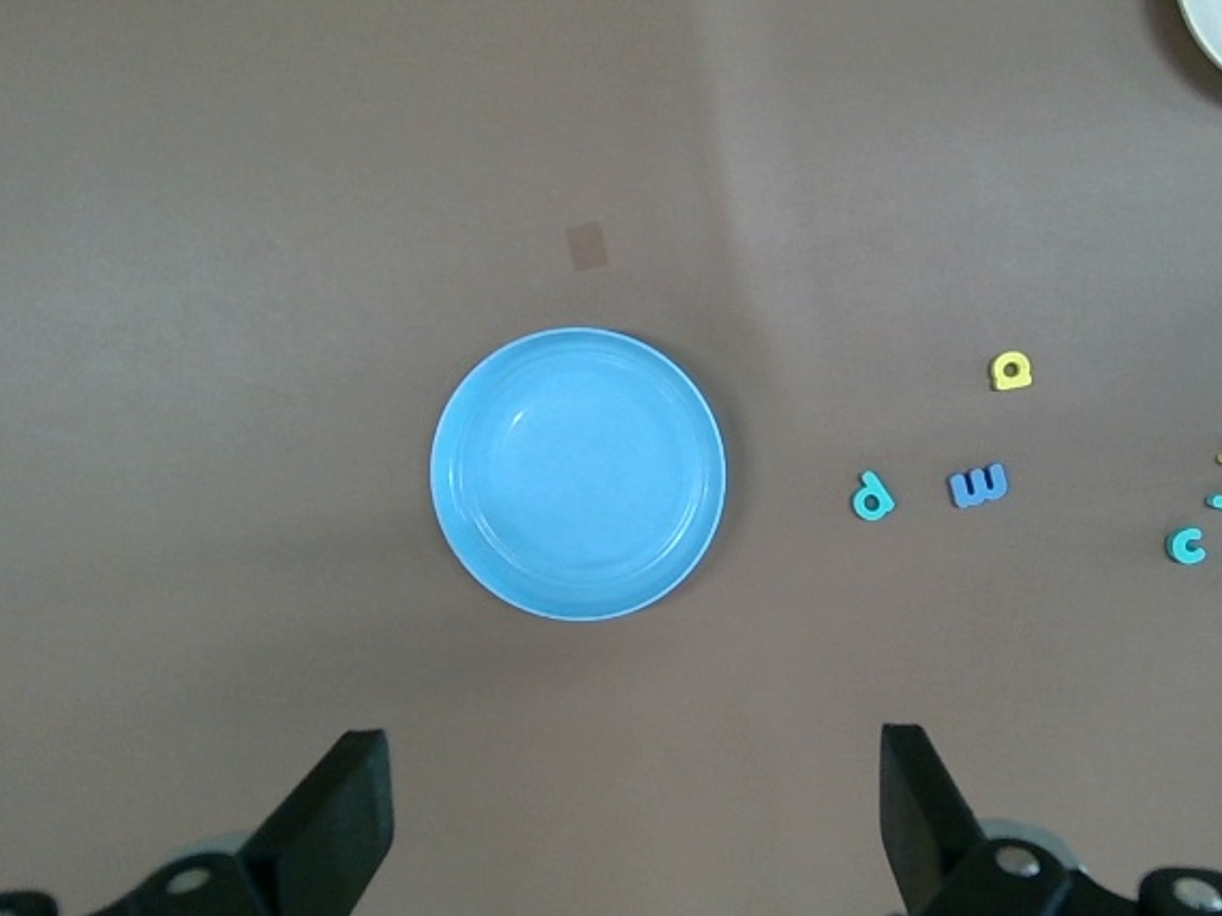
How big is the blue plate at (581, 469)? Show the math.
Actual size ≈ 19.9 cm
Edges: (429, 474), (726, 474)
Size in the image = 726 − 429 = 297 px
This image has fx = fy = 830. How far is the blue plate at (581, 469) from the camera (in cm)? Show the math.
Depth = focal length × actual size ÷ size in the image = 830 × 19.9 ÷ 297 = 55.6 cm
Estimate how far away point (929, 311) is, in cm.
56.4
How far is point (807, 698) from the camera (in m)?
0.590
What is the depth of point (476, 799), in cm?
60.0
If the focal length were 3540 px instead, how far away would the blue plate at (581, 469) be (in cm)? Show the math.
Depth = focal length × actual size ÷ size in the image = 3540 × 19.9 ÷ 297 = 237.2 cm
